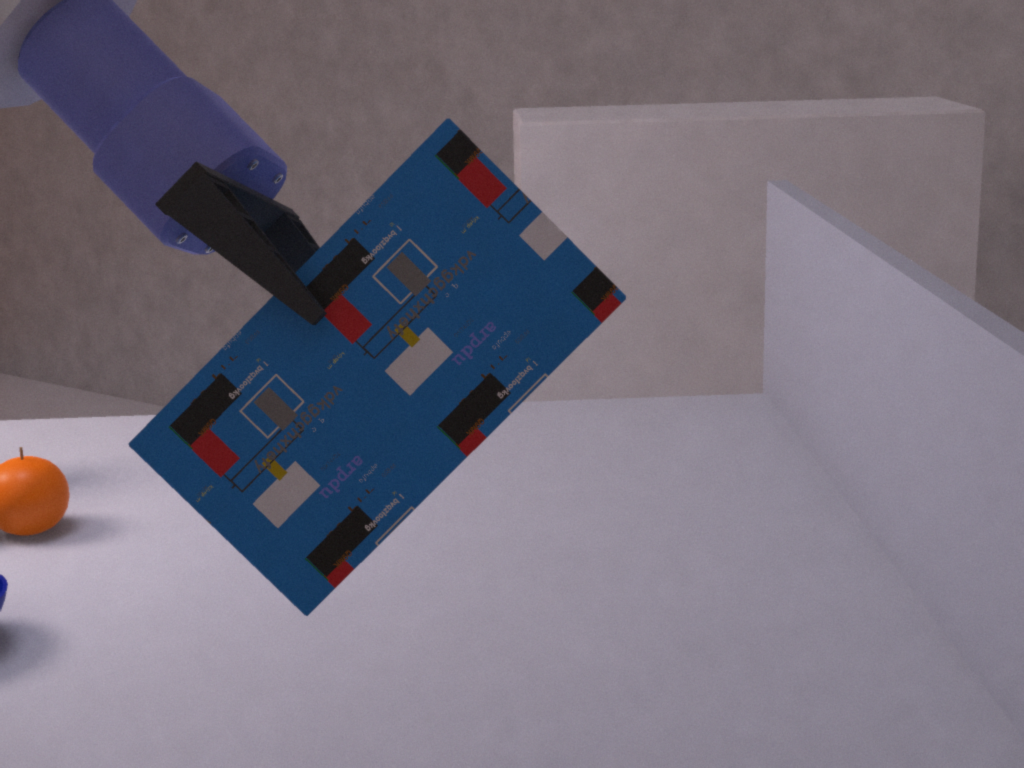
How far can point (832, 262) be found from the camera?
1.316 metres

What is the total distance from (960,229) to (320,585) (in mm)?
1597

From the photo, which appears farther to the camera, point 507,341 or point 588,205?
point 588,205

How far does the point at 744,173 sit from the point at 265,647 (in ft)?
3.715

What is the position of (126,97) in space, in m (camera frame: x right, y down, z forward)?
(-0.149, -0.111, 0.594)

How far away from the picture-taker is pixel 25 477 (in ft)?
4.063

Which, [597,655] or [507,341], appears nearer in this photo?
[507,341]

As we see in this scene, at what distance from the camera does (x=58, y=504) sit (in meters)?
1.253

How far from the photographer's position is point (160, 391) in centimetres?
423.9

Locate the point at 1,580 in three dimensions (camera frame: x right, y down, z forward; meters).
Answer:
(-0.358, 0.138, 1.078)

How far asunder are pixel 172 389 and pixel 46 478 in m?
3.014

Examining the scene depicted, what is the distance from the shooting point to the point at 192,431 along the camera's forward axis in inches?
22.67

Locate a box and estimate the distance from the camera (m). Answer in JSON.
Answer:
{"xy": [378, 369], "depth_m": 0.573}

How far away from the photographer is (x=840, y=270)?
1.290 m

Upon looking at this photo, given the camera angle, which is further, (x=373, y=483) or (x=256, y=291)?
(x=256, y=291)

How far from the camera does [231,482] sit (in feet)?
1.896

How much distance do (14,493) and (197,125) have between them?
734 millimetres

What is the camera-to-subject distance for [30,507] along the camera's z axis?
1236 mm
